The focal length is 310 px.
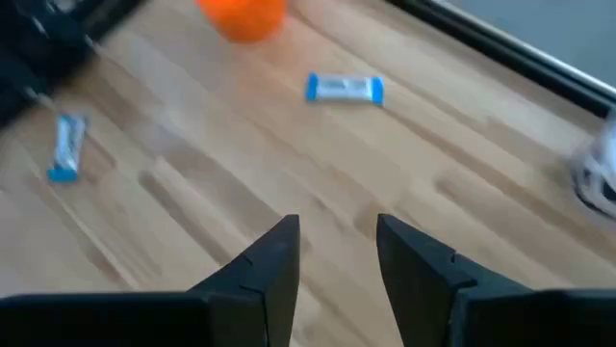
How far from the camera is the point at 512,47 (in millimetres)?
380

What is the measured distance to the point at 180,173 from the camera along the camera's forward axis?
39.9cm

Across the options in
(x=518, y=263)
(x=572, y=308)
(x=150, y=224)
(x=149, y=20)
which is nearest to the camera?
(x=572, y=308)

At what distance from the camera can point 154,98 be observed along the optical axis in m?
0.44

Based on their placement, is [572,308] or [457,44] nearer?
[572,308]

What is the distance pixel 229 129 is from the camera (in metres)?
0.41

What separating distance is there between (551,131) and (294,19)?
363mm

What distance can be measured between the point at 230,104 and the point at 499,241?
363mm

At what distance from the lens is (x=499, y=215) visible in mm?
340

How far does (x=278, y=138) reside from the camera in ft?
1.31

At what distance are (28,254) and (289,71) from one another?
0.41 metres

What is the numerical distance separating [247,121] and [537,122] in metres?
0.35

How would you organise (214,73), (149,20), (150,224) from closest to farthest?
1. (150,224)
2. (214,73)
3. (149,20)

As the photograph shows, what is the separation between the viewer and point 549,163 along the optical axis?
1.145ft

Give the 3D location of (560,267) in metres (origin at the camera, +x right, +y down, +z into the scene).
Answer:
(0.253, 0.096, 0.318)

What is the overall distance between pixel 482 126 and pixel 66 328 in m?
0.41

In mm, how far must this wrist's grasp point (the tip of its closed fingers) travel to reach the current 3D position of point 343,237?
250

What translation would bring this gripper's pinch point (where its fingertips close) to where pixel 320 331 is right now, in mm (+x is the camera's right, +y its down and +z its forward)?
(-4, 146, 218)

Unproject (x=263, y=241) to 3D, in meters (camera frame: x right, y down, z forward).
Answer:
(-0.013, 0.018, 0.082)

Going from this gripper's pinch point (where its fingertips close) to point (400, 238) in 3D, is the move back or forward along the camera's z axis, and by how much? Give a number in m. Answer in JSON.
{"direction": "back", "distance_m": 0.025}

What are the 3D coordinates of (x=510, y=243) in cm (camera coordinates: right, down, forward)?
(20.9, 7.3, 33.0)

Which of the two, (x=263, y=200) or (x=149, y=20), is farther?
(x=149, y=20)

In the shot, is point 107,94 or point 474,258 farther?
point 107,94

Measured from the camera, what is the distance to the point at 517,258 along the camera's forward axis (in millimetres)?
325

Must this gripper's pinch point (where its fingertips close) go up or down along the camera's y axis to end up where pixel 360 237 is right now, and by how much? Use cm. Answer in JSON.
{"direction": "down", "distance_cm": 5.2}

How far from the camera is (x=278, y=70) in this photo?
42.8 cm

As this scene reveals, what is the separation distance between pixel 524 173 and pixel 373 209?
173mm
